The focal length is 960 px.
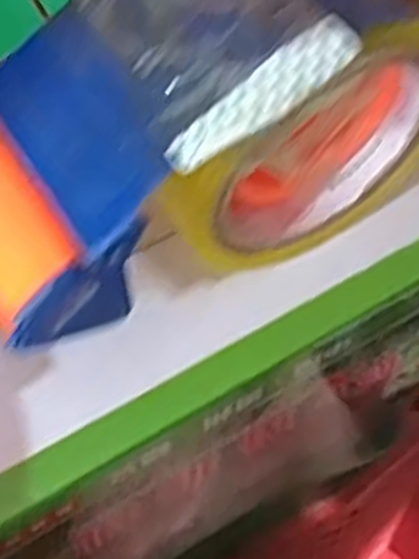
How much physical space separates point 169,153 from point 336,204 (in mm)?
98

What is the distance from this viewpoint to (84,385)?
1.074 feet

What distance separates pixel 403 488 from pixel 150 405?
1.115ft

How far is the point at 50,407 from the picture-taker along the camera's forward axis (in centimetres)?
32.2

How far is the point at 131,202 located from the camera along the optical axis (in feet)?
0.859

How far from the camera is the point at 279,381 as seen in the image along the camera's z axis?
1.151 ft

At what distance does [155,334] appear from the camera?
0.339 meters

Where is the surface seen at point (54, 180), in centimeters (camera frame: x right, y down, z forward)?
(-4.5, -2.9, 27.3)

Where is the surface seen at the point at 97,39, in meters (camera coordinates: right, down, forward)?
(-0.033, -0.070, 0.275)

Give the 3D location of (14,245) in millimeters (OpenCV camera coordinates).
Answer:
(-56, -10, 273)

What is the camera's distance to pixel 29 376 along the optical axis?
0.324m

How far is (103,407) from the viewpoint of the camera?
327 mm

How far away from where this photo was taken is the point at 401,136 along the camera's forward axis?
1.073ft

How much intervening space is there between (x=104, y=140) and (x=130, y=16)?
3.8 cm

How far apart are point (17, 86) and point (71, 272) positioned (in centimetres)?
6.2

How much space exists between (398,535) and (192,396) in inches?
19.82

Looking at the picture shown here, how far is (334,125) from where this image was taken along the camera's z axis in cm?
27.0
